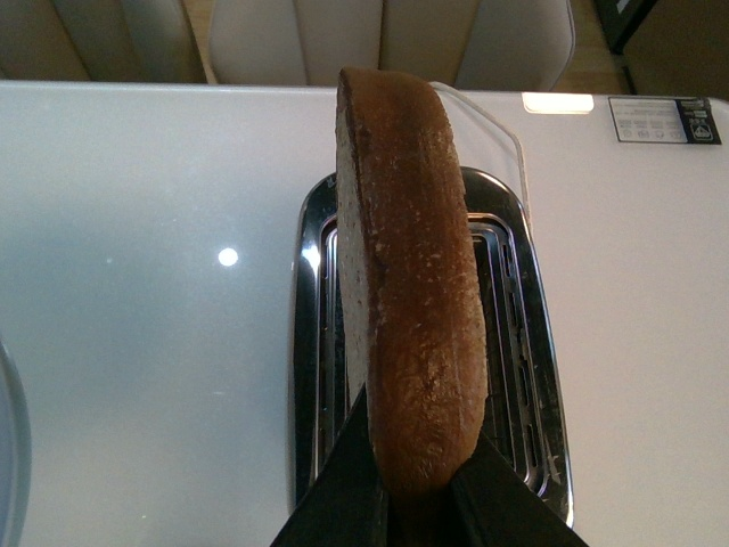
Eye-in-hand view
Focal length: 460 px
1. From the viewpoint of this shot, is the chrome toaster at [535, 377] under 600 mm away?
Yes.
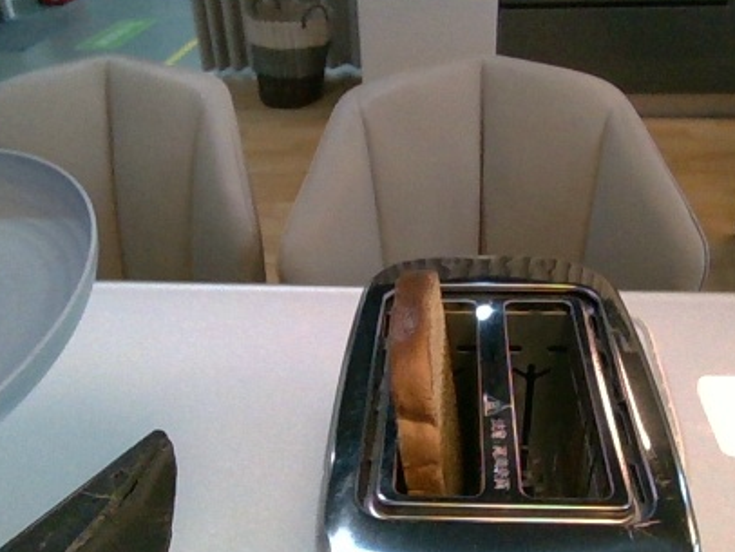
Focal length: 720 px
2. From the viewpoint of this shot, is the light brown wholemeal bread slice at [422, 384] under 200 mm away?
No.
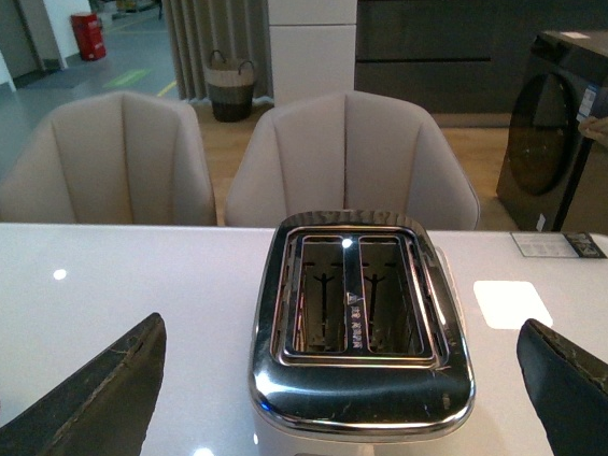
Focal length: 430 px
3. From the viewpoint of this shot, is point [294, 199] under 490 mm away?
No.
